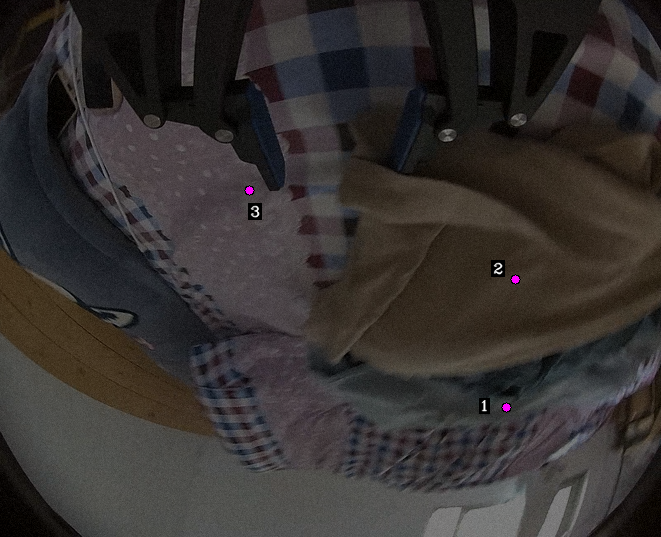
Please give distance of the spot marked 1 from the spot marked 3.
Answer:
63 cm
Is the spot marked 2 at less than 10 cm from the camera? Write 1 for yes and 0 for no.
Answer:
0
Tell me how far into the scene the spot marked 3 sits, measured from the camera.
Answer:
20 cm
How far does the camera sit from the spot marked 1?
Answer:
38 cm
